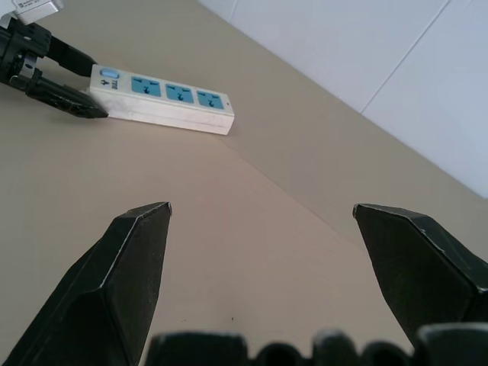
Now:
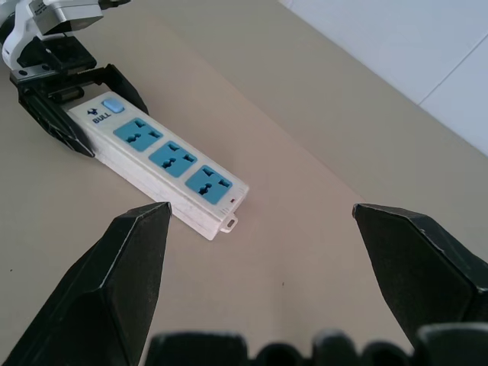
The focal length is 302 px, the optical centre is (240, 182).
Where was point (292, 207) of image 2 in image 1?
[238, 224]
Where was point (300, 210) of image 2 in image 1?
[247, 226]
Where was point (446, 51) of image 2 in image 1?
[378, 61]
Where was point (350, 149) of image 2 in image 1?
[296, 159]
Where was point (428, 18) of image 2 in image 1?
[359, 31]
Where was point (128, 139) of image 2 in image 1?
moved
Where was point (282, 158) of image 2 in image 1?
[226, 173]
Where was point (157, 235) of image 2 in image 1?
on the gripper
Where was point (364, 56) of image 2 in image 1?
[305, 67]
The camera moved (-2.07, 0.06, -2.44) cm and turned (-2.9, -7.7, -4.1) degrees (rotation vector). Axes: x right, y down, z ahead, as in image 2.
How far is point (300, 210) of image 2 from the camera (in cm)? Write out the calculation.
Match in image 1: (247, 226)
Lens distortion: small
With the camera's turn undone = (247, 226) rotated by (2.9, 7.7, 4.1) degrees = (285, 213)
Shift in x = 285 - 300 = -15 px
Pixels from centre = 285 - 240 = 45 px
Depth = (focal length * move right - pixels from centre * move ahead) / shift = (302 * (-2.07) - 45 * (-2.44)) / (-15) = (-625.14 - (-109.8)) / (-15) = -515.34 / (-15) = 34.4 cm
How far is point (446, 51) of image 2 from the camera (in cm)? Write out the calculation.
Match in image 1: (378, 61)
Lens distortion: small
With the camera's turn undone = (378, 61) rotated by (2.9, 7.7, 4.1) degrees = (445, 45)
Shift in y = 45 - 51 = -6 px, too small to triangulate
Depth: about 54.7 cm
